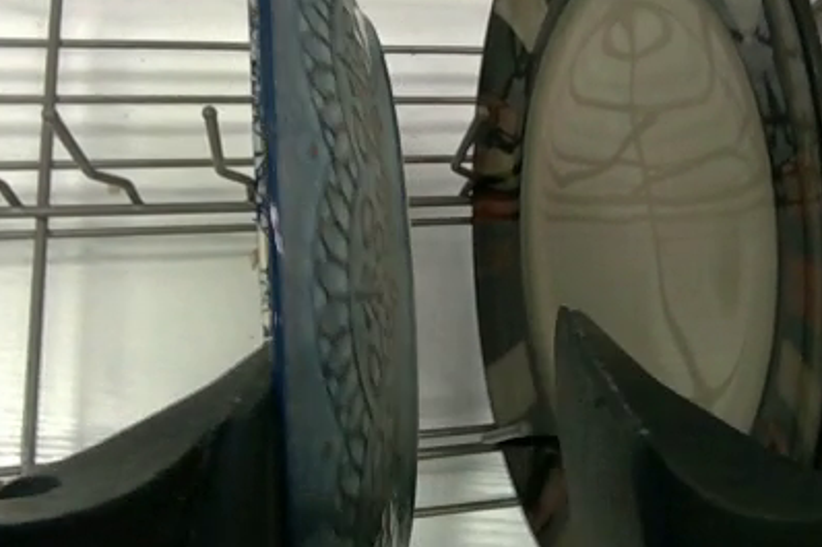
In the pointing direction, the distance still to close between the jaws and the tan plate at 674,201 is 6cm.
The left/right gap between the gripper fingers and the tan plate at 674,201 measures 6cm to the right.
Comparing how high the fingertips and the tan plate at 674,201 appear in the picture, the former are lower.
